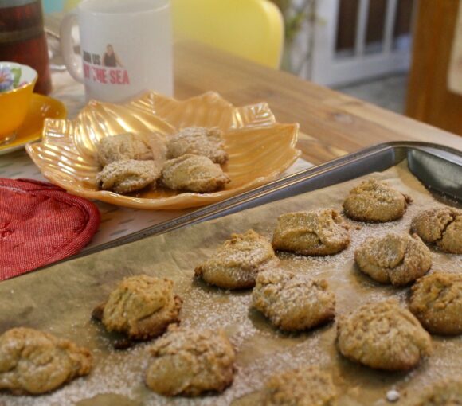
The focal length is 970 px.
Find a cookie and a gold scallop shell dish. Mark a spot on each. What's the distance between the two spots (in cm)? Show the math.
Cookie: pixel (383, 337), depth ≈ 55.7 cm
Gold scallop shell dish: pixel (165, 116), depth ≈ 77.6 cm
Difference in the image plane ≈ 20.3 cm
Depth difference = 77.6 - 55.7 = 21.9 cm
Distance = √(difference in the image plane² + depth difference²) = √(20.3² + 21.9²) = 29.9 cm
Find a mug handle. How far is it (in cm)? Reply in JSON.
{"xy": [69, 46], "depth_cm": 82.3}
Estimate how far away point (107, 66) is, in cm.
78.1
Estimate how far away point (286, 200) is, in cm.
67.7
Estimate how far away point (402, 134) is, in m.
0.793
